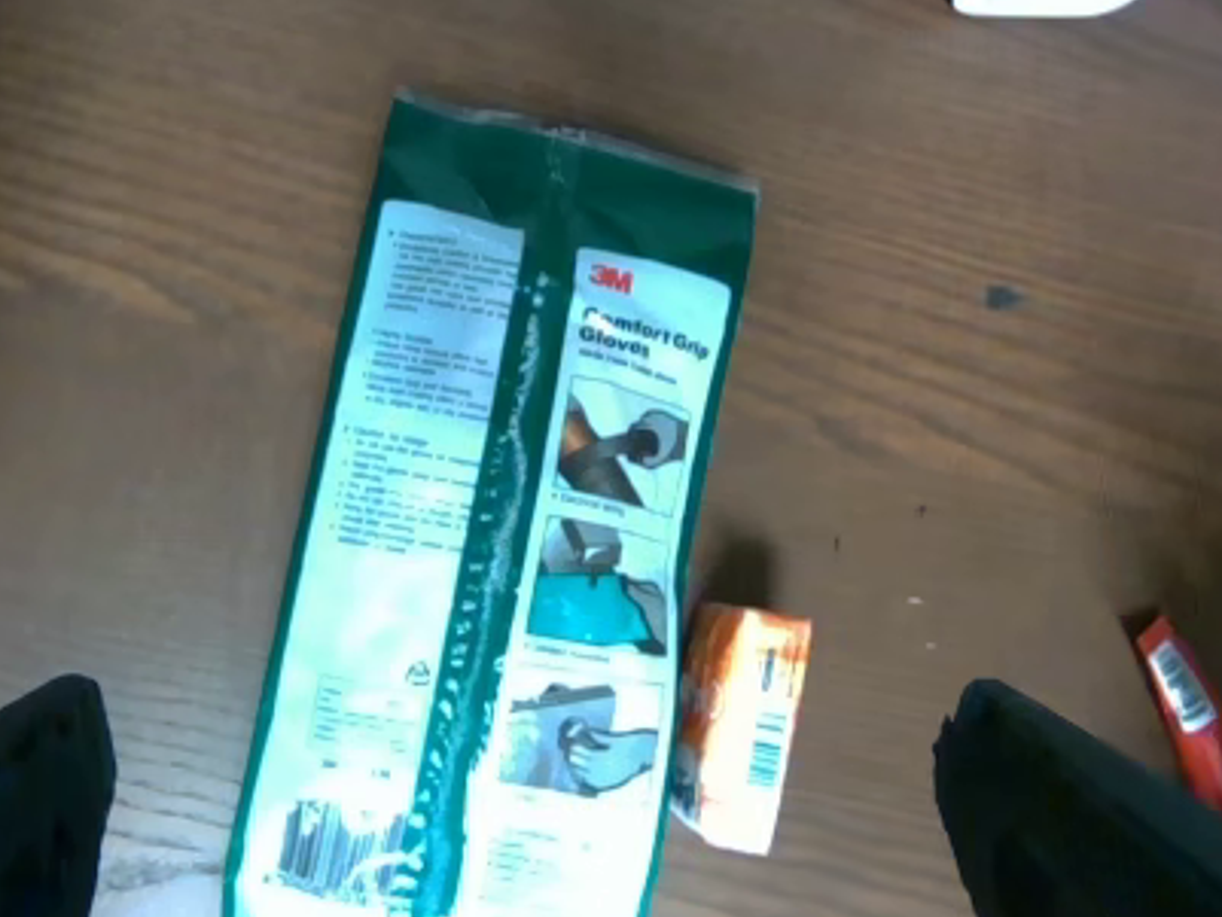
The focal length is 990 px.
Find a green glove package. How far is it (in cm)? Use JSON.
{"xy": [455, 790], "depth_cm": 31.0}
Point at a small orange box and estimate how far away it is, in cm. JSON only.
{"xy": [745, 668], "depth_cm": 32.1}
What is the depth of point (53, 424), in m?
0.353
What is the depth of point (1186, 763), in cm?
38.3
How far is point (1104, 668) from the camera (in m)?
0.391
